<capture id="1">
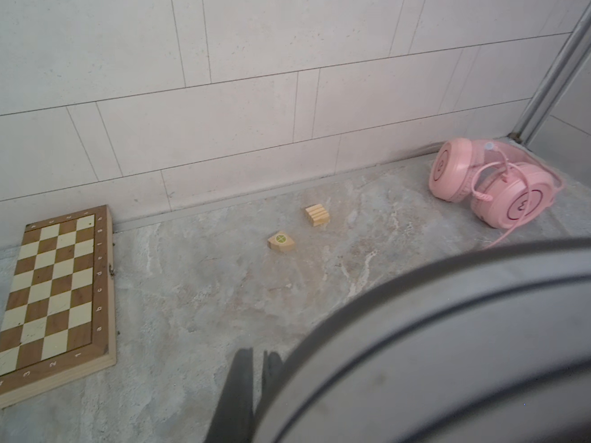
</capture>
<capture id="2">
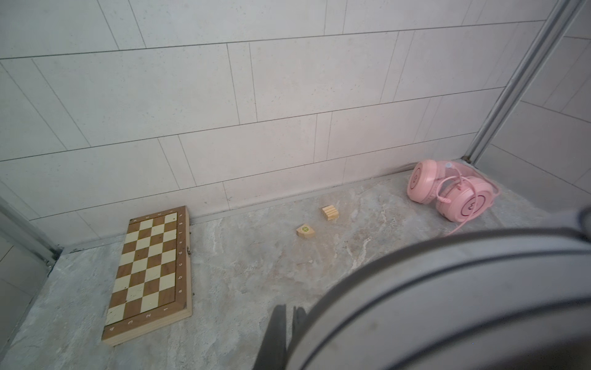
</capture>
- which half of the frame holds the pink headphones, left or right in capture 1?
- right
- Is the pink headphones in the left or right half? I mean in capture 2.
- right
